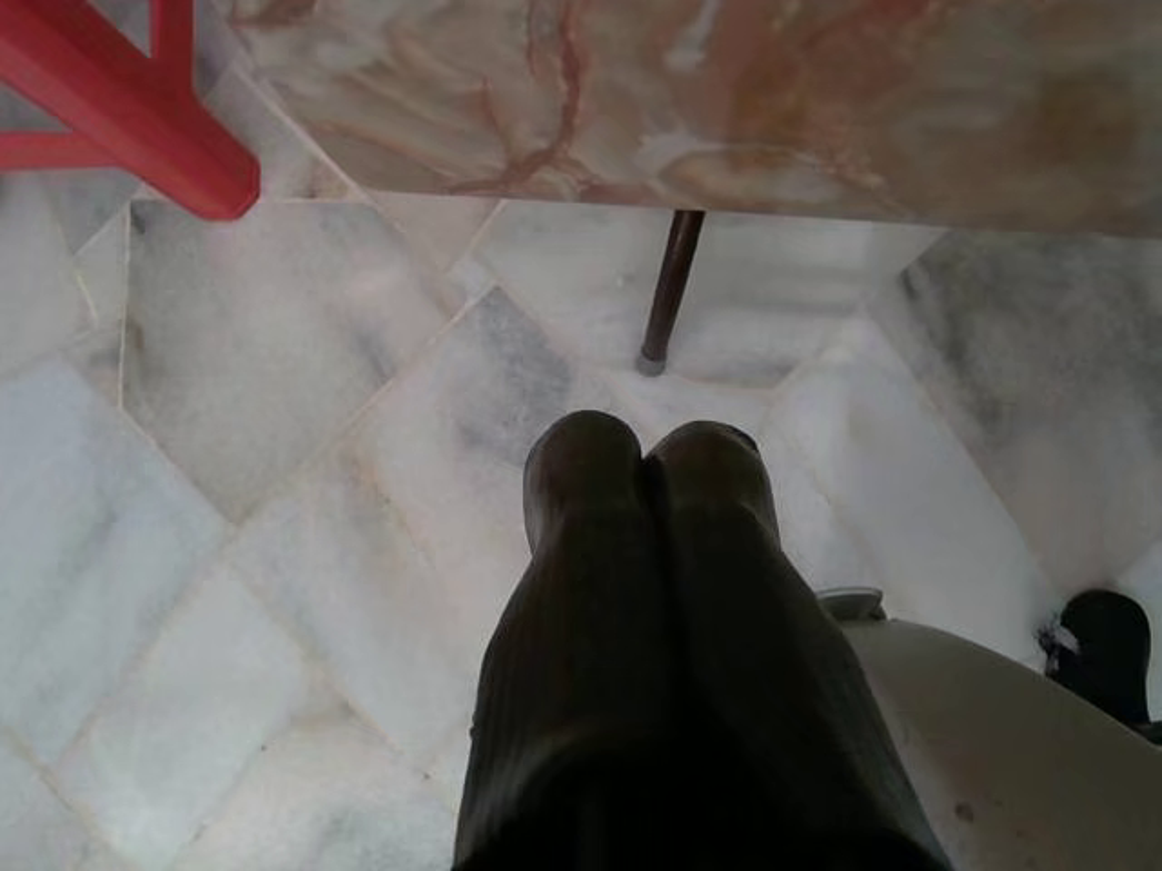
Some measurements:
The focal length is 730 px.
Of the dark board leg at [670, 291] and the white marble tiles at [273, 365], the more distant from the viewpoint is the white marble tiles.
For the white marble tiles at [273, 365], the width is thirty centimetres.
